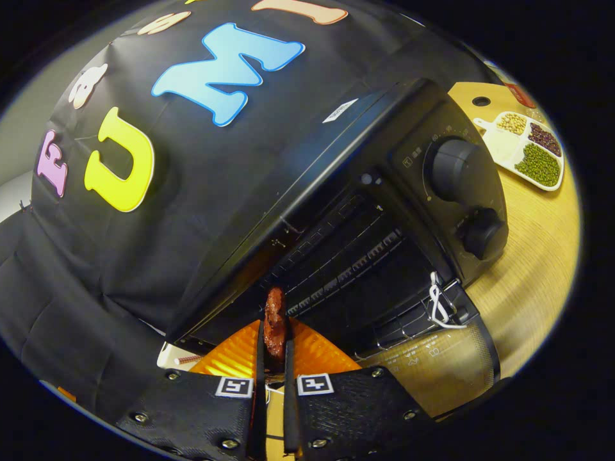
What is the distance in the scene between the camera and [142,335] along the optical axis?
0.562 meters

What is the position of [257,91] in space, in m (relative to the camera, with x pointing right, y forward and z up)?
(-0.088, 0.331, 0.334)

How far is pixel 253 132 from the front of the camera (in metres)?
0.372

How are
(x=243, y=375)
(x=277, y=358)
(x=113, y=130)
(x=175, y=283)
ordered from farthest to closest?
(x=175, y=283), (x=113, y=130), (x=277, y=358), (x=243, y=375)

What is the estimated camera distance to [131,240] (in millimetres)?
483

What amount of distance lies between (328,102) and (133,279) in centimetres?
87.1

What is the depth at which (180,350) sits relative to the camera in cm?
26.3

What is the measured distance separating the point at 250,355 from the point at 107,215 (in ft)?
2.381

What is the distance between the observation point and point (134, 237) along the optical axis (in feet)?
1.569

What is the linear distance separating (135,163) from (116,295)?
63.9 cm

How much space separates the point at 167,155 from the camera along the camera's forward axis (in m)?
0.378

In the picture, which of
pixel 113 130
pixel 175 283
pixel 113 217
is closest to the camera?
pixel 113 130

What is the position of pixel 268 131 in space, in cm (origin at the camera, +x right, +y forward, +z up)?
(-7.1, 37.3, 23.2)

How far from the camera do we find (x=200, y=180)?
0.415 m

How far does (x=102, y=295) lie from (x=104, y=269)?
6.57 inches

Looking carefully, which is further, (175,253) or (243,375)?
(175,253)

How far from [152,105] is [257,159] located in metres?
0.337

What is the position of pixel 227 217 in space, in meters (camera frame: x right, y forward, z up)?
(-0.190, 0.462, 0.037)

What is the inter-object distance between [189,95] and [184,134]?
0.378ft

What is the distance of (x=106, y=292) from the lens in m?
0.516

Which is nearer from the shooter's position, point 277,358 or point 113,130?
point 277,358

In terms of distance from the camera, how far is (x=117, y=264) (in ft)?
1.652

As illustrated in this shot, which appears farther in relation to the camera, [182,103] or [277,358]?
[182,103]
